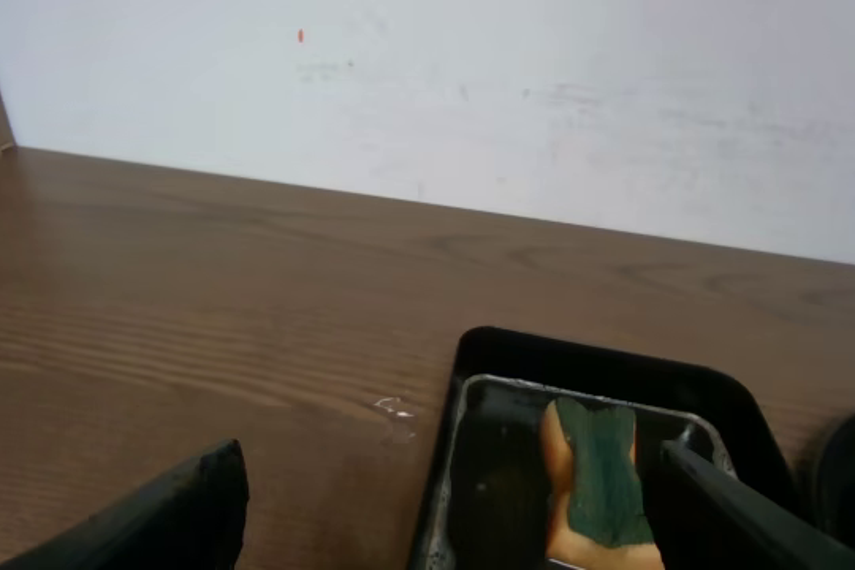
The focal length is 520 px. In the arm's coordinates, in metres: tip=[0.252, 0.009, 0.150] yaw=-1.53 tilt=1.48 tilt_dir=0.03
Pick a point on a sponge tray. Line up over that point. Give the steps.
Sponge tray: pixel (572, 352)
Spot straight below the gripper: below the picture
Error right in the picture ≈ 0.100 m
Error up in the picture ≈ 0.204 m
Picture right, in the arm's axes = (cos(yaw), sin(yaw)) = (cos(-1.53), sin(-1.53)) = (0.041, -0.999)
Picture up, in the arm's axes = (-sin(yaw), cos(yaw)) = (0.999, 0.041)
Move = error right × picture right + error up × picture up = 0.100 × (0.041, -0.999) + 0.204 × (0.999, 0.041) = (0.208, -0.092) m
New position = tip + move = (0.252, 0.009) + (0.208, -0.092) = (0.460, -0.083) m
Distance to move = √(0.208² + (-0.092)²) = 0.227 m
Lined up to begin with (within 0.02 m)? 0.227 ≥ 0.02, so no
